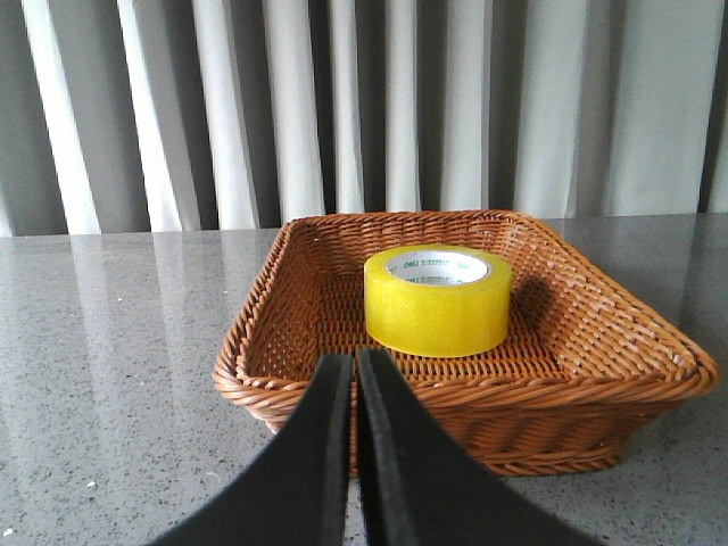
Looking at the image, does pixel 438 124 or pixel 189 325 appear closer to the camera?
pixel 189 325

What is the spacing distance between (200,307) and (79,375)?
5.10 inches

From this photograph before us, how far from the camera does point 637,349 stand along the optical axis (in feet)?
1.02

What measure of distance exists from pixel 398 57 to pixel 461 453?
27.55 inches

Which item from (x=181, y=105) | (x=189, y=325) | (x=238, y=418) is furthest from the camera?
(x=181, y=105)

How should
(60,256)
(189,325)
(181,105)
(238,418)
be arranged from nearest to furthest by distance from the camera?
(238,418)
(189,325)
(60,256)
(181,105)

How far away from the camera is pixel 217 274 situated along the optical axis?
1.996 ft

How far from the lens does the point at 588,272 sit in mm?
394

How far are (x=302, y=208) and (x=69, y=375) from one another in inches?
16.54

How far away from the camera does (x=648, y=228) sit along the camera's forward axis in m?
0.74

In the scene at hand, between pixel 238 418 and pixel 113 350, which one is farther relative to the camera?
pixel 113 350

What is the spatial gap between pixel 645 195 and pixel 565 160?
0.13 m

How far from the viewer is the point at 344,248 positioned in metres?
0.56

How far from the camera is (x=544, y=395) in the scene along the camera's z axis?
0.808 feet

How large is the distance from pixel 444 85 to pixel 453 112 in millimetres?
36

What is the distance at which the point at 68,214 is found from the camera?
2.546 ft

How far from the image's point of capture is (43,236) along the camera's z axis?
80.8 centimetres

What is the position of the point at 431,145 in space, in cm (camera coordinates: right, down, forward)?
(9.4, -14.5, 78.4)

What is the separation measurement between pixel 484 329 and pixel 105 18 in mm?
637

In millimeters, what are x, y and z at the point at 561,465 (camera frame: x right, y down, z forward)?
(103, 114, 293)

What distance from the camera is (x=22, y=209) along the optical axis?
786 mm

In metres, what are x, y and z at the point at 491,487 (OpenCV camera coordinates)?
(0.015, 0.029, 0.067)

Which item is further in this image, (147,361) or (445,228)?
(445,228)
